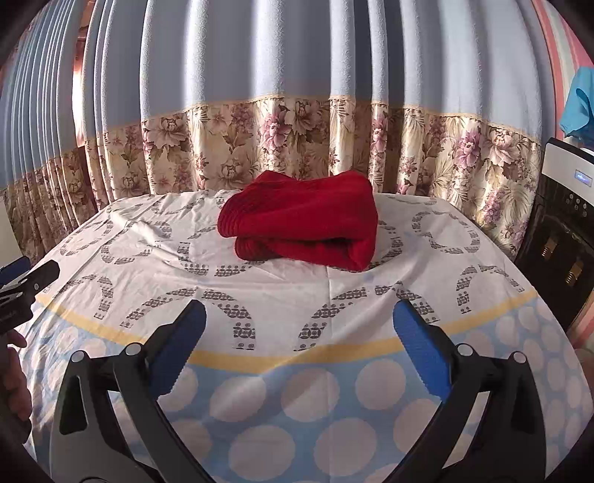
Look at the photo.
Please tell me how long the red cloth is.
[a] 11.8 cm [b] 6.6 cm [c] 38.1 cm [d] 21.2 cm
[d] 21.2 cm
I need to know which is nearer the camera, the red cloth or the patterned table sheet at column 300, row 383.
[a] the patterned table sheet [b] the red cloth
[a] the patterned table sheet
